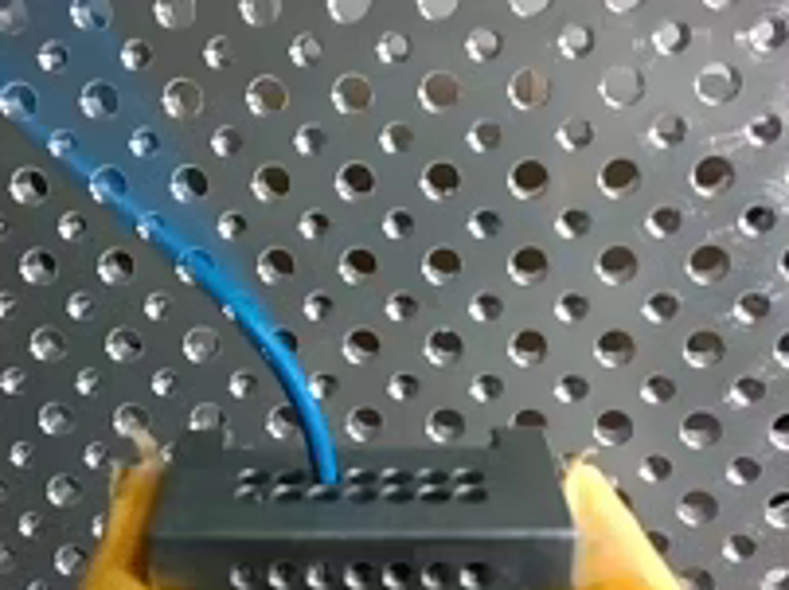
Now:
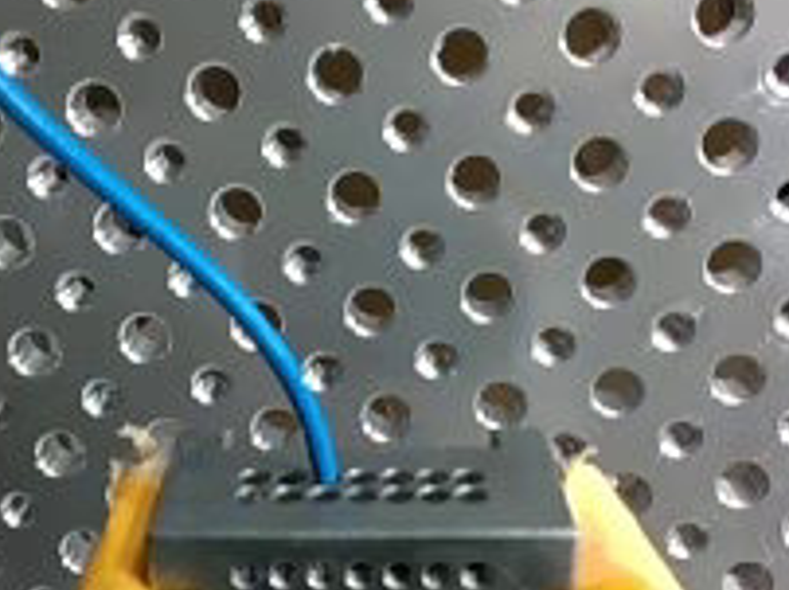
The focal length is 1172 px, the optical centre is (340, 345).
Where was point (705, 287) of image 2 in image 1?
[676, 518]
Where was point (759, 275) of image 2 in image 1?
[714, 516]
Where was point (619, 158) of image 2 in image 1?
[627, 423]
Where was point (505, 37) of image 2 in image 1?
[559, 339]
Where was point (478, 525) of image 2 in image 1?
moved
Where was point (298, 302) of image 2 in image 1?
hidden
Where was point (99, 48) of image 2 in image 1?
[291, 309]
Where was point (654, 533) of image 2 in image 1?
out of view
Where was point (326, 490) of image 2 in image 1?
on the gripper
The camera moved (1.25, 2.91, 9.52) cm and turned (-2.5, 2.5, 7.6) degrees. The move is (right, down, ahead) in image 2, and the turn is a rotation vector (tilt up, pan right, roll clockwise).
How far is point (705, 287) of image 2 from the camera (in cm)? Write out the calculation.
Match in image 1: (676, 518)
Lens distortion: small
With the camera's turn undone = (676, 518) rotated by (2.5, -2.5, -7.6) degrees = (636, 423)
Shift in y = 423 - 287 = 136 px
Pixels from centre = 423 - 345 = 78 px
Depth = (focal length · move down - pixels from centre · move ahead) / shift = (1172 · 2.91 - 78 · 9.52) / 136 = (3410.52 - 742.56) / 136 = 2667.96 / 136 = 19.6 cm
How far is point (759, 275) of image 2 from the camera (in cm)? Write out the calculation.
Match in image 1: (714, 516)
Lens distortion: small
With the camera's turn undone = (714, 516) rotated by (2.5, -2.5, -7.6) degrees = (673, 416)
Shift in y = 416 - 275 = 141 px
Pixels from centre = 416 - 345 = 71 px
Depth = (focal length · move down - pixels from centre · move ahead) / shift = (1172 · 2.91 - 71 · 9.52) / 141 = (3410.52 - 675.92) / 141 = 2734.6 / 141 = 19.4 cm
